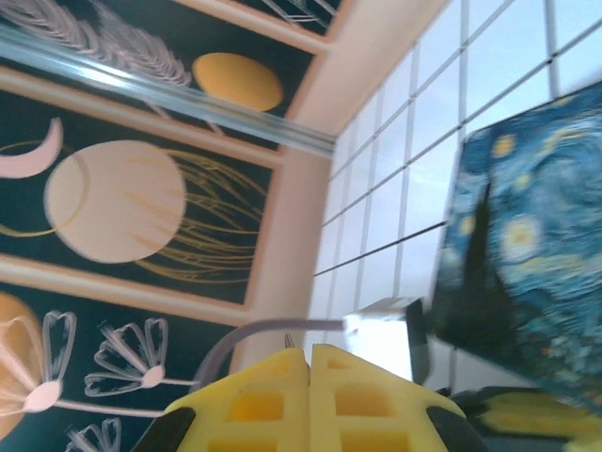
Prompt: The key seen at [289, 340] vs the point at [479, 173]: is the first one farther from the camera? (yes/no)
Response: yes

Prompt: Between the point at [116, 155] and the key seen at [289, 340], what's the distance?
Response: About 50.4 centimetres apart.

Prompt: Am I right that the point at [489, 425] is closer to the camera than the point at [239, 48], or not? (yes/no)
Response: yes

